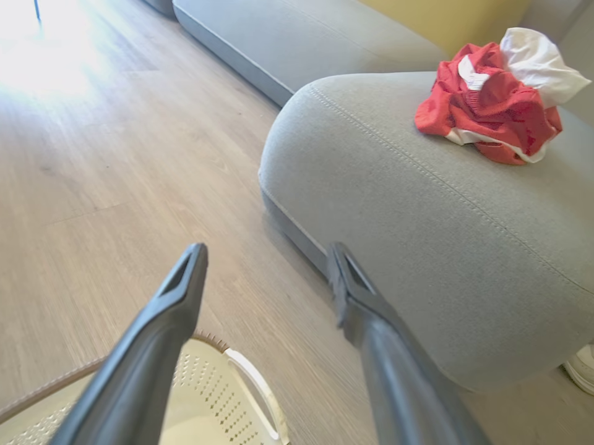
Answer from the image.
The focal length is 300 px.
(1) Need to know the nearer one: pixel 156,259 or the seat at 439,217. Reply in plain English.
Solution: That's the seat at 439,217.
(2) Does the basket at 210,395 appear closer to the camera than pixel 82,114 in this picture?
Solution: Yep.
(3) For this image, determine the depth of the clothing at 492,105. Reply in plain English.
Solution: Roughly 40cm from the viewpoint.
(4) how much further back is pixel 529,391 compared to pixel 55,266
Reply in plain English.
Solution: Around 16cm deeper.
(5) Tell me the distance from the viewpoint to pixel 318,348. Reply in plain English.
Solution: I'd estimate 56cm.
